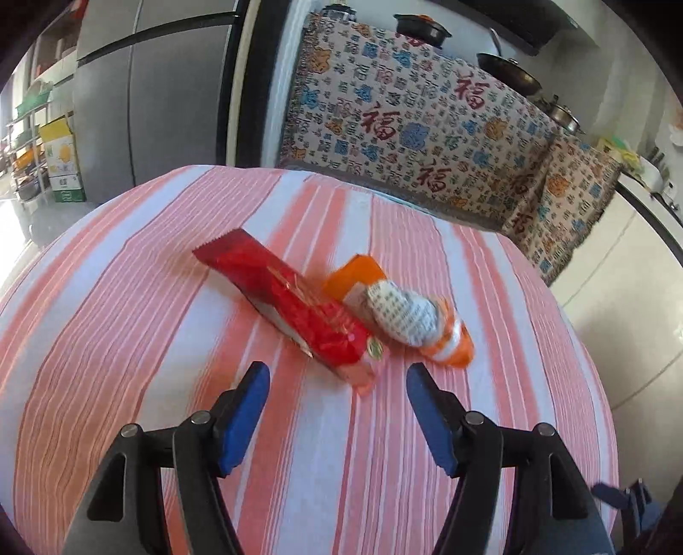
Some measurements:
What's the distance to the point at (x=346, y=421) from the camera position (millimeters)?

128 millimeters.

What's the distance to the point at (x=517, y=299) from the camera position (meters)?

0.239 meters.

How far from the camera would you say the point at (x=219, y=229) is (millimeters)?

194 millimeters.

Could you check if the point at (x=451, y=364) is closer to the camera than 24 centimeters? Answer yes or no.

Yes.

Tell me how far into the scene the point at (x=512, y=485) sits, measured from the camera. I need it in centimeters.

11.2 centimeters.

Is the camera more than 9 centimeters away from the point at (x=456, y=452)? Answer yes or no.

No.

